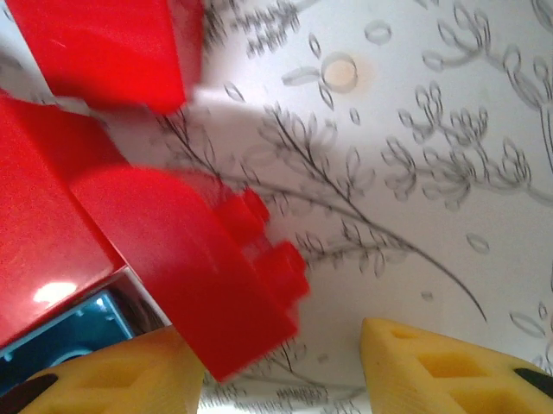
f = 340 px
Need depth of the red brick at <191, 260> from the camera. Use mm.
61 mm
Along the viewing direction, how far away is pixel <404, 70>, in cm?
8.6 cm
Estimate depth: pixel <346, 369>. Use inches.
3.8 in
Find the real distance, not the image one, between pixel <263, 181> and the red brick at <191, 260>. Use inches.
1.4 in
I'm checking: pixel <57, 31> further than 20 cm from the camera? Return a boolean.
false
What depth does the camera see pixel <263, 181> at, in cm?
9.1 cm
